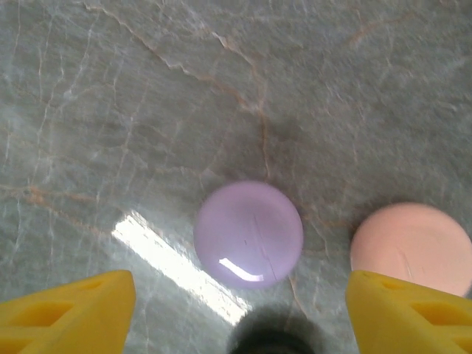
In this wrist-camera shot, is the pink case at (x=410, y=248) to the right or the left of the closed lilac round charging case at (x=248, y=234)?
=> right
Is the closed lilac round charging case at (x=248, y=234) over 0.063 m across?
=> no
